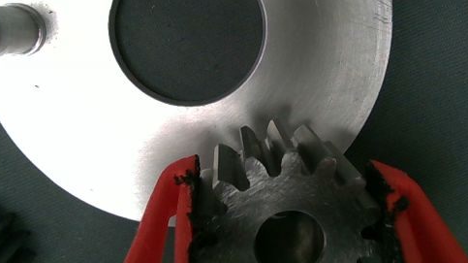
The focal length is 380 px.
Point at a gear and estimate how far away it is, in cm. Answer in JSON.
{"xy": [290, 233], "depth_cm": 8.4}
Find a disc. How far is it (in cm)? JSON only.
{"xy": [317, 78], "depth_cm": 12.5}
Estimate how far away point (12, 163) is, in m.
0.127
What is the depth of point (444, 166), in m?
0.141
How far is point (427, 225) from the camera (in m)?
0.072
